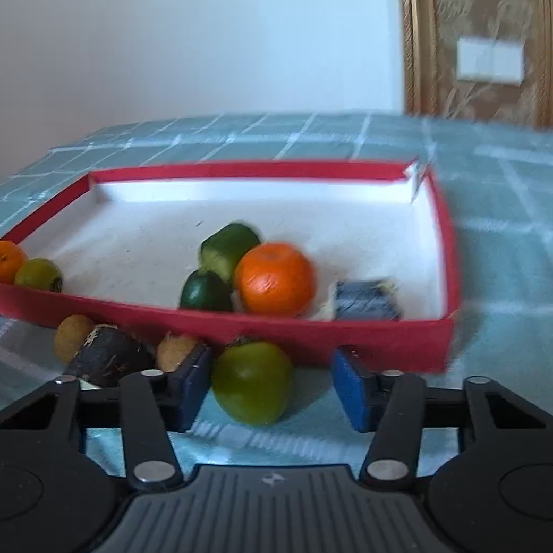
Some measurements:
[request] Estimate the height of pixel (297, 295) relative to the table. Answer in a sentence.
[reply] It's 2.0 cm up.
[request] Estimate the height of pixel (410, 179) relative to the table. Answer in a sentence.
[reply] Its height is 2.4 cm.
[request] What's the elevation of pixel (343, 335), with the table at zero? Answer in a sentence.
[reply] It's 2.6 cm up.
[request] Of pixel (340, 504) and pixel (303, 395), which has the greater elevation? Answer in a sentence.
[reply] Pixel (340, 504) is higher.
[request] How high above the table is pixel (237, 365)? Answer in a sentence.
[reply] It's 2.8 cm up.
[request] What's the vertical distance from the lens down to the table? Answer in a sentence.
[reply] It's 14.1 cm up.
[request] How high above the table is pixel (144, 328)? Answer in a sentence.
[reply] It's 2.0 cm up.
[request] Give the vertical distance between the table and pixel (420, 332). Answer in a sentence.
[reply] Its height is 2.8 cm.
